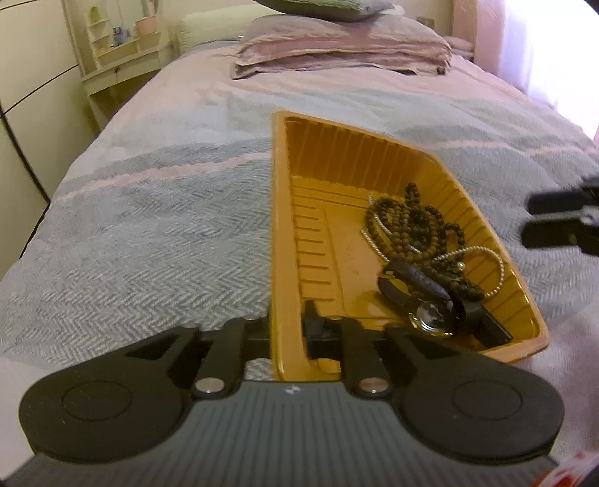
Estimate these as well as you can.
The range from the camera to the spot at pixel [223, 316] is 21.4 centimetres.
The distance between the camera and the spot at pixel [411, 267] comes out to 20.4 centimetres.
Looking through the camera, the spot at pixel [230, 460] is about 3.5 centimetres away.
